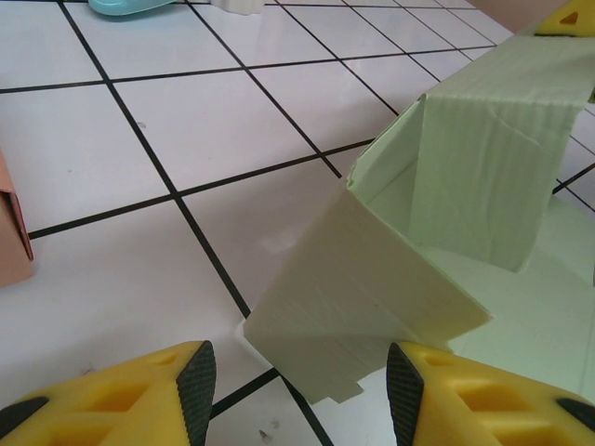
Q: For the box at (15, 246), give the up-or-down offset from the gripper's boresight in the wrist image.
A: Up: 0.8cm.
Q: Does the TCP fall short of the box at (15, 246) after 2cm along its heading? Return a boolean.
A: True
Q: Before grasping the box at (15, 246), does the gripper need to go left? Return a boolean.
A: True
